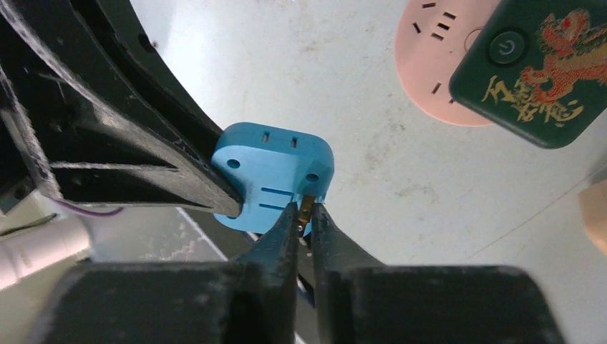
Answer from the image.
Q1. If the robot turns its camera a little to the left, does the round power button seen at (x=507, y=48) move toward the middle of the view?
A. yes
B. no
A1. B. no

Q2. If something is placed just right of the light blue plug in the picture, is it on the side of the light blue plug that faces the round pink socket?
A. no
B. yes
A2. B. yes

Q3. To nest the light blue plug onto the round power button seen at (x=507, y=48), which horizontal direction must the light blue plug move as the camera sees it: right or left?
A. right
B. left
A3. A. right

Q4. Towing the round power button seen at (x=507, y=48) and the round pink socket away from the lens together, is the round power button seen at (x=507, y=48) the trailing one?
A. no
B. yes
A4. B. yes

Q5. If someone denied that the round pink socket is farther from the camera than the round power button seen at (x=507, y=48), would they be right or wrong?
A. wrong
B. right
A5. A. wrong

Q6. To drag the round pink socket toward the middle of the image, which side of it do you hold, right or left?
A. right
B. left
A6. B. left

